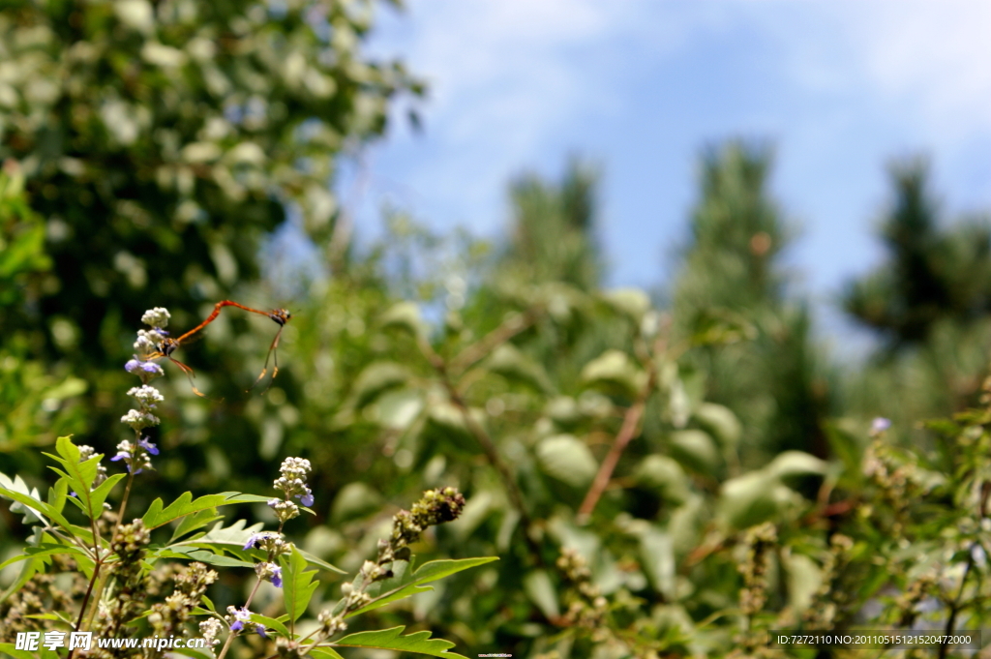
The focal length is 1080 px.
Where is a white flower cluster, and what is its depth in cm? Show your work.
Position in the image: (142, 394)
Opposite edges: (133, 472), (157, 306)
Span in pixels = sqrt((157 - 133)^2 + (472 - 306)^2) = 168 px
Real span: about 7.3 cm
Depth = focal length * real span / span in pixels = 1080 * 7.3 / 168 = 46.9 cm
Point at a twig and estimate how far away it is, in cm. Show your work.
Position in the image: (483, 440)
Opposite edges: (423, 337), (542, 563)
Span in pixels = sqrt((542 - 423)^2 + (563 - 337)^2) = 255 px
Real span: about 23.7 cm
Depth = focal length * real span / span in pixels = 1080 * 23.7 / 255 = 100.4 cm
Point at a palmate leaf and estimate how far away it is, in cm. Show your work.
Position in the image: (237, 543)
Opposite edges: (173, 533), (344, 571)
Span in pixels = sqrt((344 - 173)^2 + (571 - 533)^2) = 175 px
Real span: about 7.7 cm
Depth = focal length * real span / span in pixels = 1080 * 7.7 / 175 = 47.5 cm
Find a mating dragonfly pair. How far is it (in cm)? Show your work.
Position in the image: (184, 338)
Opposite edges: (148, 357), (285, 327)
Span in pixels = sqrt((285 - 148)^2 + (357 - 327)^2) = 140 px
Real span: about 6.3 cm
Depth = focal length * real span / span in pixels = 1080 * 6.3 / 140 = 48.6 cm
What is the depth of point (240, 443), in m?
1.185
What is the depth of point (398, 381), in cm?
110.2
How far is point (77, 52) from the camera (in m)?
1.222
